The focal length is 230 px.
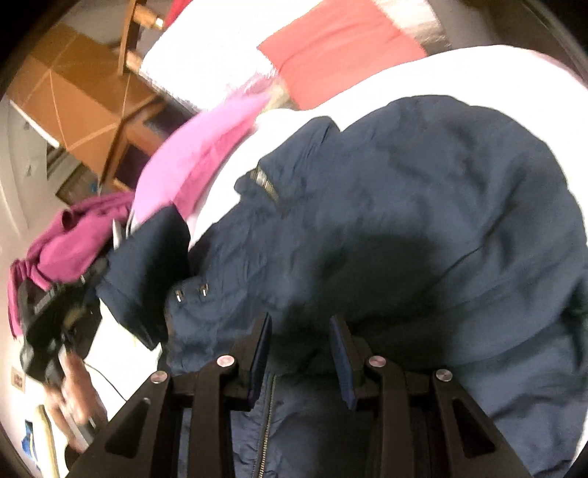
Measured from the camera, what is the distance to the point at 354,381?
71mm

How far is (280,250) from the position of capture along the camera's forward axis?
226 mm

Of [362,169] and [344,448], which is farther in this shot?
[362,169]

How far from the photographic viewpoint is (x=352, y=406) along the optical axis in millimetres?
67

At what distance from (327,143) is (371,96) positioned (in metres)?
0.191

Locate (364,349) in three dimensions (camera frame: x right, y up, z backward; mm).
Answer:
(28, -38, -87)

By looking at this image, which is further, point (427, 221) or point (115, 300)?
point (115, 300)

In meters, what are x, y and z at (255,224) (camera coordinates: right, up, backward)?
(-0.055, 0.044, -0.287)

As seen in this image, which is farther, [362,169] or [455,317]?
[362,169]

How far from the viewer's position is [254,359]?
0.273 ft

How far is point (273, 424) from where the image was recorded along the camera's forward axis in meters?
0.138

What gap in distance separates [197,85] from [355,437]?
101.4cm

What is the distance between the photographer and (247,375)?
0.242 ft

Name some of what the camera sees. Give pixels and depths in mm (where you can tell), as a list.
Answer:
- magenta garment [70,239]
- large navy padded jacket [422,205]: 133 mm
- zip [266,430]: 142 mm
- sleeve cuff [143,272]: 223 mm

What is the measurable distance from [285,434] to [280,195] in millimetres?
243

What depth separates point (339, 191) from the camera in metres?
0.193

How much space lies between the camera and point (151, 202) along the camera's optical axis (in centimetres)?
38.8

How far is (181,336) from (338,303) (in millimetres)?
225
